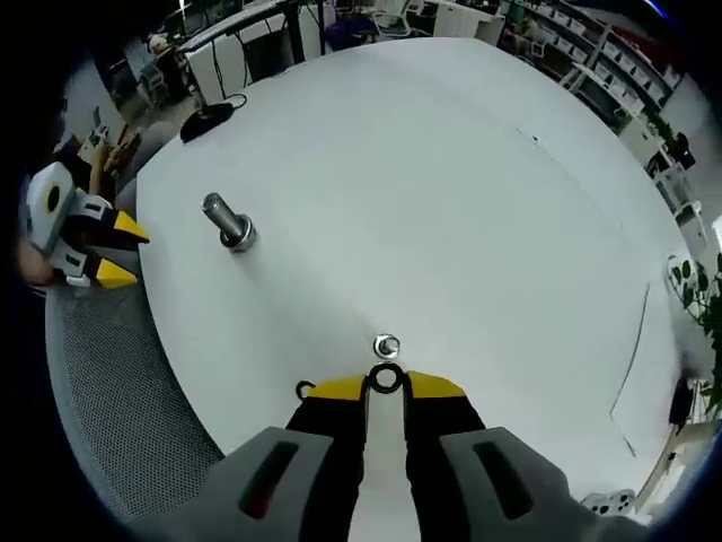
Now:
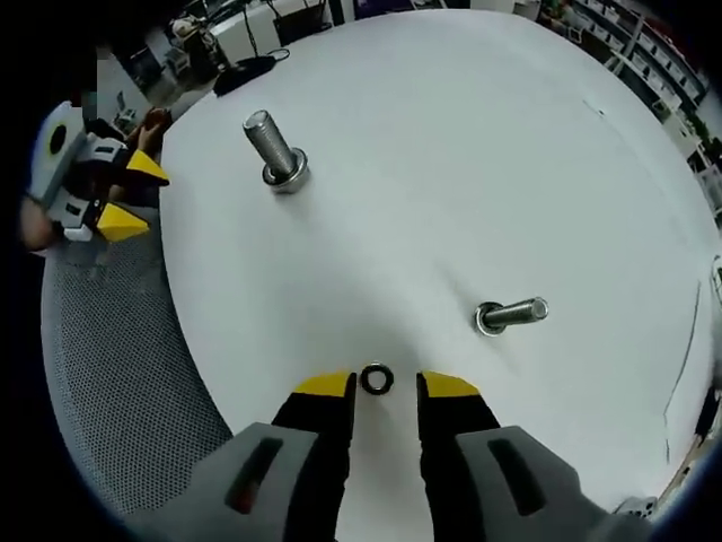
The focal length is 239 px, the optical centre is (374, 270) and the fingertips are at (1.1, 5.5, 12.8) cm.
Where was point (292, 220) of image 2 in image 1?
[245, 275]
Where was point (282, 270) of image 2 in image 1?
[240, 313]
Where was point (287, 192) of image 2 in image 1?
[240, 250]
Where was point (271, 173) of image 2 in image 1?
[226, 236]
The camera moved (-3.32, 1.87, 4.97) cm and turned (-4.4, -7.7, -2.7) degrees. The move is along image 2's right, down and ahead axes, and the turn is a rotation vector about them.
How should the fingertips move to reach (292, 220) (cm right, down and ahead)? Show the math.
Match in image 1: (245, 275)
Lens distortion: small
With the camera's turn undone = (245, 275) rotated by (4.4, 7.7, 2.7) degrees = (284, 252)
Disparity in y = 252 - 220 = 32 px
Pixels from centre = 252 - 270 = -18 px
Depth = (focal length * move down - pixels from centre * move ahead) / disparity = (239 * 1.87 - (-18) * 4.97) / 32 = (446.93 - (-89.46)) / 32 = 536.39 / 32 = 16.8 cm
Right of the camera ~ -6.1 cm
Down from the camera ~ -3.7 cm
Offset = (right, down, depth) - fingertips = (-6.1, -3.7, 16.8) - (1.1, 5.5, 12.8) = (-7.2, -9.2, 4.0) cm
Between the fingers? no
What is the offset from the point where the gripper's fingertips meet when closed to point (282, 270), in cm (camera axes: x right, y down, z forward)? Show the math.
Match in image 1: (240, 313)
Lens distortion: too large to triangulate
Estimated depth ~ 15.4 cm
Right of the camera ~ -6.3 cm
Down from the camera ~ 0.0 cm
Offset = (right, down, depth) - fingertips = (-6.3, 0.0, 15.4) - (1.1, 5.5, 12.8) = (-7.4, -5.5, 2.6) cm
Between the fingers? no
